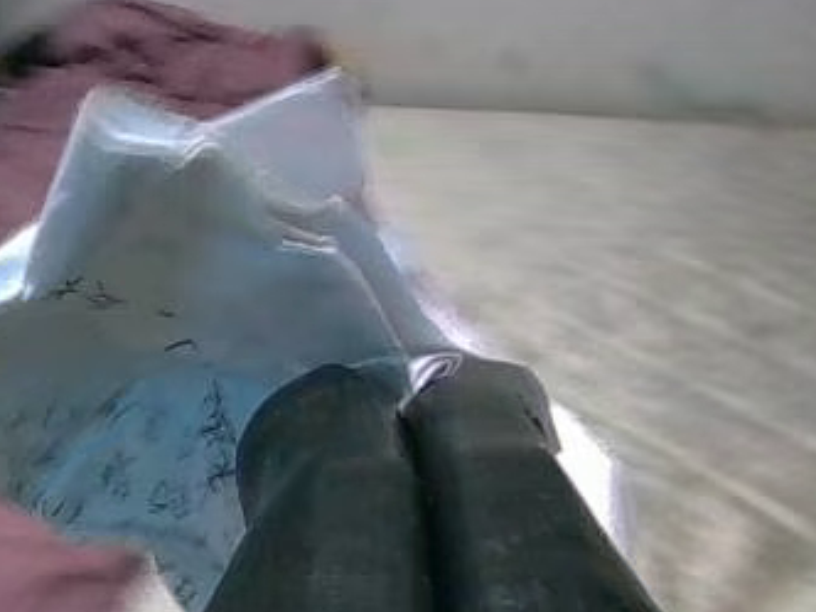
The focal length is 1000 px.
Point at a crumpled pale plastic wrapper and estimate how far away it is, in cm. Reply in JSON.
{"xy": [151, 342], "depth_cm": 10.3}
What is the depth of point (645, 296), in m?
0.91
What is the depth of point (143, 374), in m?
0.10
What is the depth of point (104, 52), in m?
1.28
